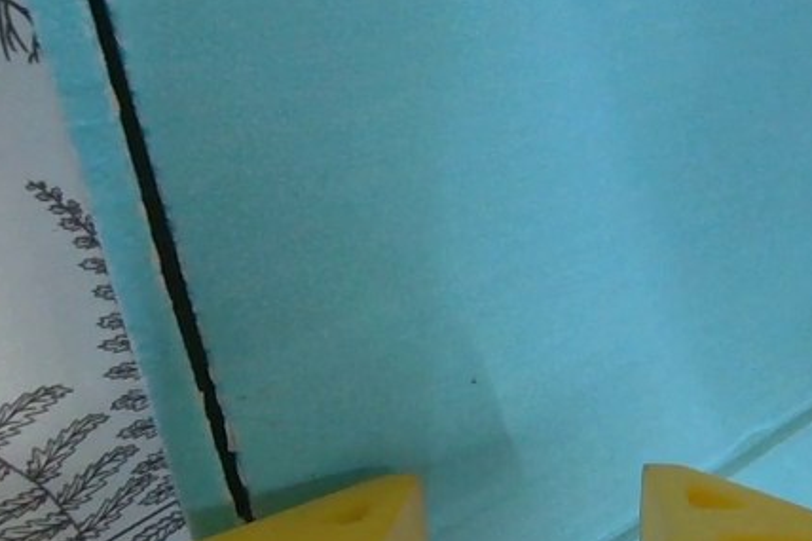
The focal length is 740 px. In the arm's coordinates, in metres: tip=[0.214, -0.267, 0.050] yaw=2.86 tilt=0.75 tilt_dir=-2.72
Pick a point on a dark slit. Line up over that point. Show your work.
Dark slit: at (141, 166)
Where the gripper would land: (484, 482)
Error right in the picture: about -0.042 m
Error up in the picture: about 0.042 m
Picture right, in the arm's axes = (cos(yaw), sin(yaw)) = (cos(2.86), sin(2.86)) = (-0.961, 0.278)
Picture up, in the arm's axes = (-sin(yaw), cos(yaw)) = (-0.278, -0.961)
Move = error right * picture right + error up * picture up = -0.042 * (-0.961, 0.278) + 0.042 * (-0.278, -0.961) = (0.029, -0.052) m
Target = tip + move = (0.214, -0.267) + (0.029, -0.052) = (0.243, -0.319) m
Length of the move = sqrt(0.029^2 + (-0.052)^2) = 0.060 m
Lined up before moving (within 0.02 m)? 0.060 >= 0.02, so no
